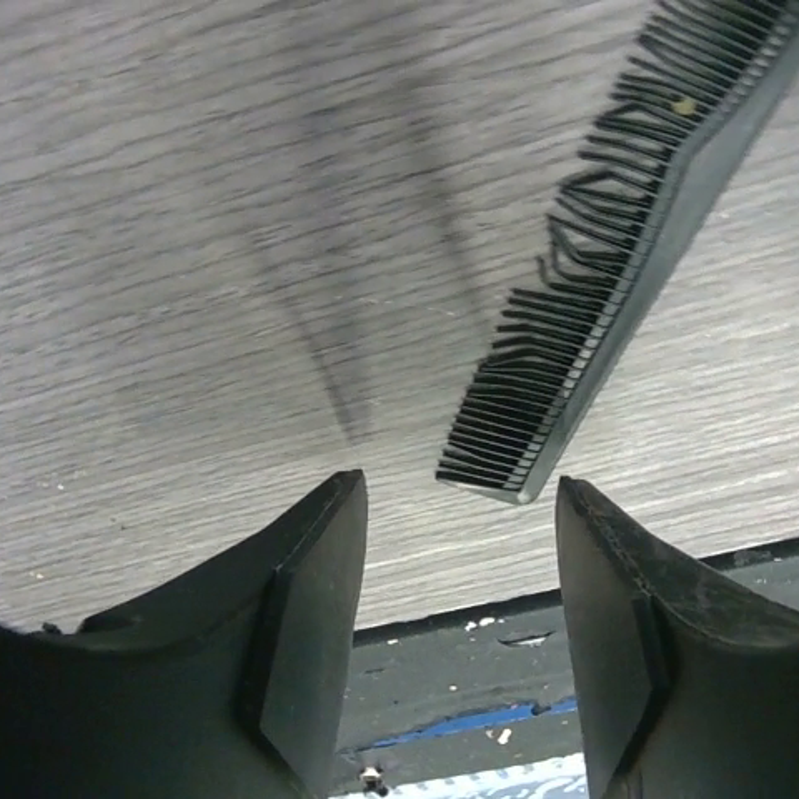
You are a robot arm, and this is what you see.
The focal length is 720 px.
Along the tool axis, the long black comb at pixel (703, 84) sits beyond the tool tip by 0.9in.
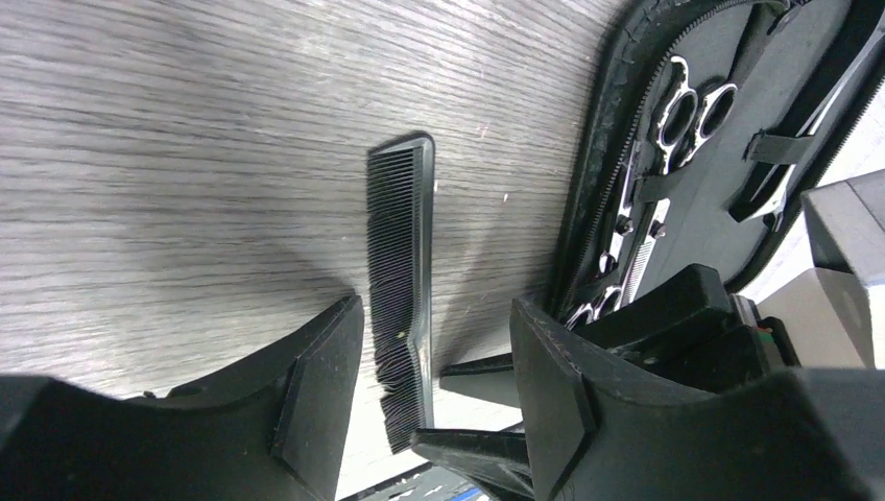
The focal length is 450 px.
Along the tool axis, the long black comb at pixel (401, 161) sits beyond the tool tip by 0.8in.
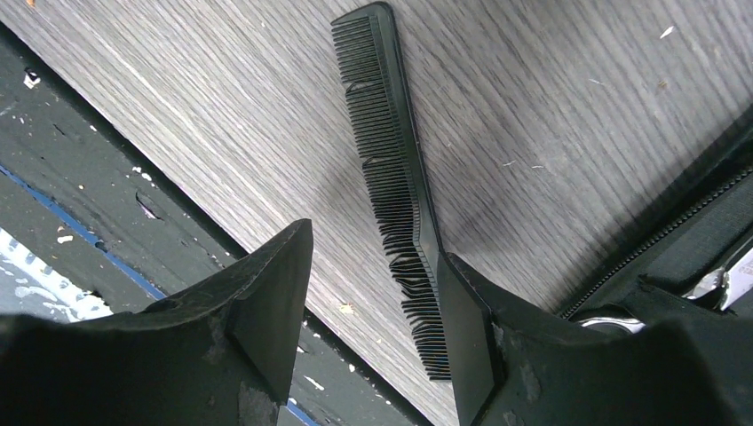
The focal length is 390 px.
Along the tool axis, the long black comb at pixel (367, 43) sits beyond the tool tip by 1.5in.
